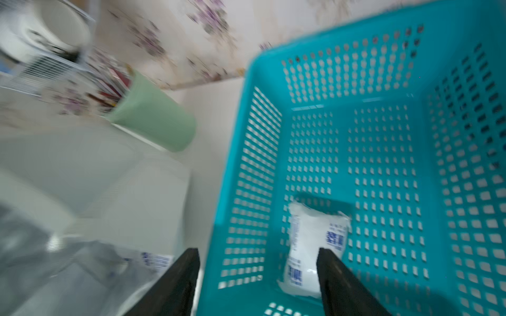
Compared with the jaws, is the white ice pack @ (x=319, y=229) on the left or the right?
right
How far does the blue basket @ (x=371, y=125) sit from the gripper fingertips in inches?
10.2 in
Compute the distance along the gripper's forward axis from the finger tips to the white ice pack @ (x=319, y=229). Answer in inches.
3.4 in
